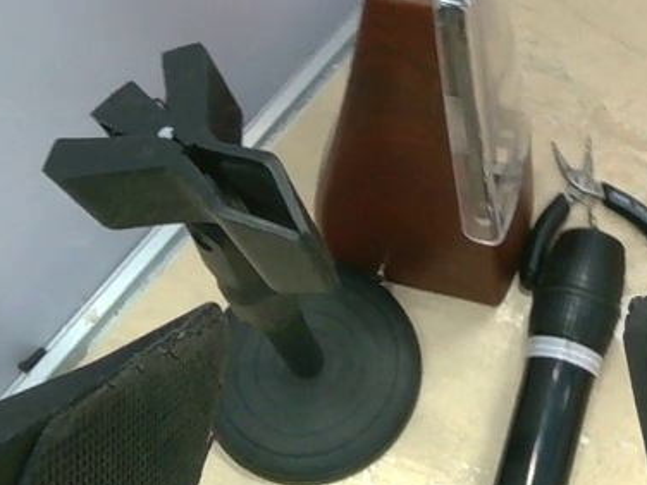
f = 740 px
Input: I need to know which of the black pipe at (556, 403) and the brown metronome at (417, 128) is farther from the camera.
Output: The black pipe.
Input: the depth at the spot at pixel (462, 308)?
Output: 39.1 centimeters.
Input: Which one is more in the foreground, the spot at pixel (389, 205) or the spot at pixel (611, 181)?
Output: The spot at pixel (389, 205).
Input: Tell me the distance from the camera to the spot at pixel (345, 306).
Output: 38.4 centimeters.
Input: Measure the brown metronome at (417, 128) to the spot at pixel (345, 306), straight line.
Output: 13.3 centimeters.
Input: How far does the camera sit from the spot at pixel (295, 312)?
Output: 29.6 centimeters.
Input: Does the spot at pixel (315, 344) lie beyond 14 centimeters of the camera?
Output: Yes.
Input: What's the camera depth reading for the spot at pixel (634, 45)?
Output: 44.1 centimeters.
